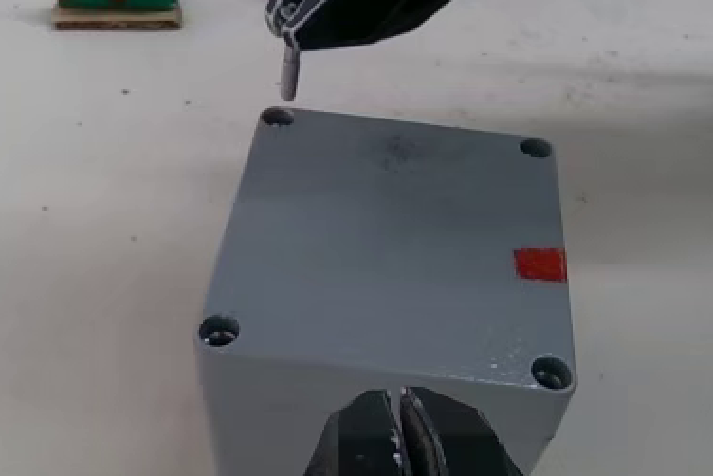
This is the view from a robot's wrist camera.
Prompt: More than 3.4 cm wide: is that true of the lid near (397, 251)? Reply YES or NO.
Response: YES.

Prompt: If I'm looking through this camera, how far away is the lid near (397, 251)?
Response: 15.3 cm.

